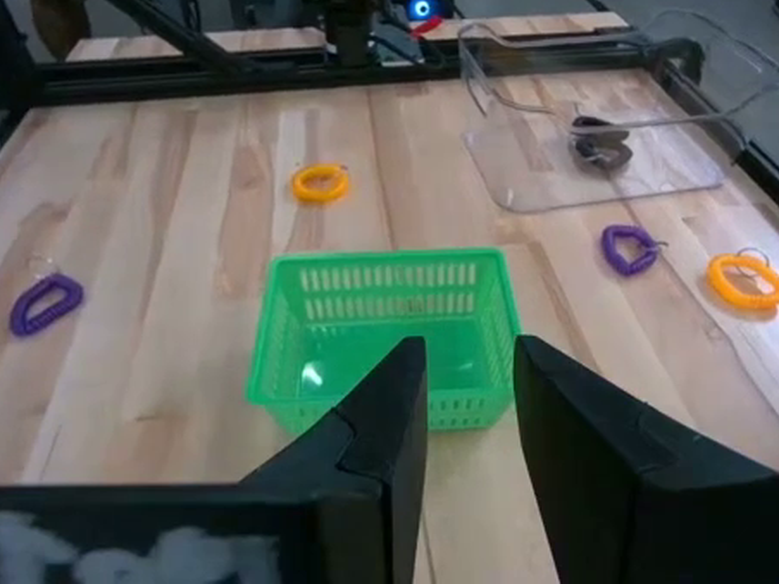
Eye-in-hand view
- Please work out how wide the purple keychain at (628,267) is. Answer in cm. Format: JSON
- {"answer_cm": 4.7}
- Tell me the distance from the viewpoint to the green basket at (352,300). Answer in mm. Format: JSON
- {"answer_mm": 387}
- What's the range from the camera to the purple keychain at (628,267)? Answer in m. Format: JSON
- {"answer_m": 0.438}
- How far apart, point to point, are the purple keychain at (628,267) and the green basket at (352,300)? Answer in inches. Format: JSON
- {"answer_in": 8.5}
